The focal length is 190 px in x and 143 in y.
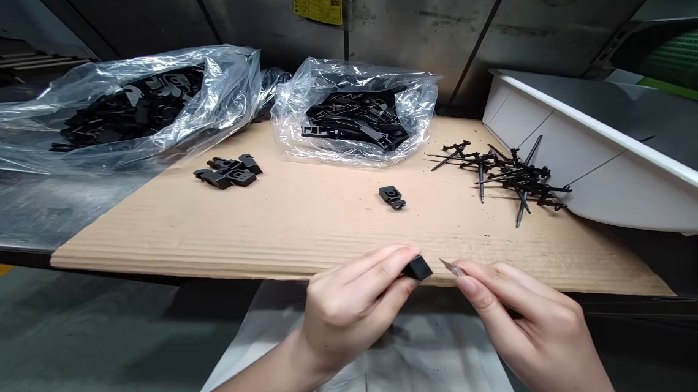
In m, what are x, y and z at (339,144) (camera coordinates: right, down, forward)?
(-0.010, -0.096, 0.271)

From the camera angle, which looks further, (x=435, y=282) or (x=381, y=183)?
(x=381, y=183)

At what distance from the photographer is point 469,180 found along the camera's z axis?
0.837ft

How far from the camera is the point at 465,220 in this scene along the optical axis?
208mm

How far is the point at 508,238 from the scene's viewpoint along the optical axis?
19.0cm

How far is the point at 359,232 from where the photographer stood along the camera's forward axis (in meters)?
0.203

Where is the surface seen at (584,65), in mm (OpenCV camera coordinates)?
(494, -365, 319)

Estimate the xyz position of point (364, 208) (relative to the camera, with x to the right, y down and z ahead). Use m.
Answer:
(0.020, 0.018, 0.227)

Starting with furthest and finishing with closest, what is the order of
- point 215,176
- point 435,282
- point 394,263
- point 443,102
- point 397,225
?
point 443,102 > point 215,176 > point 397,225 > point 435,282 > point 394,263

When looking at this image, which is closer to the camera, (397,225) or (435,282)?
(435,282)

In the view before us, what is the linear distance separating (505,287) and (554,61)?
586mm

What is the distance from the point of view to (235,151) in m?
0.301

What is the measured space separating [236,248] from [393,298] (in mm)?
148

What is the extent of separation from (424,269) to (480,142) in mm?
347

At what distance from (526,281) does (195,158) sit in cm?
38.5

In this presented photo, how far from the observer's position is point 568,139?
206mm

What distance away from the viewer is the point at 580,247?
0.181 meters

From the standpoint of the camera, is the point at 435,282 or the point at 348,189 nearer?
the point at 435,282

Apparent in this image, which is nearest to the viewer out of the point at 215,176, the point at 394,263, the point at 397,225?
the point at 394,263

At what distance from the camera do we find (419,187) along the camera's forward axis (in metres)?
0.249

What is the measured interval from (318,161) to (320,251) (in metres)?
0.167

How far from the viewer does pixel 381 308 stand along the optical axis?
0.132 m

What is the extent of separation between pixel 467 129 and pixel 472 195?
24.3cm
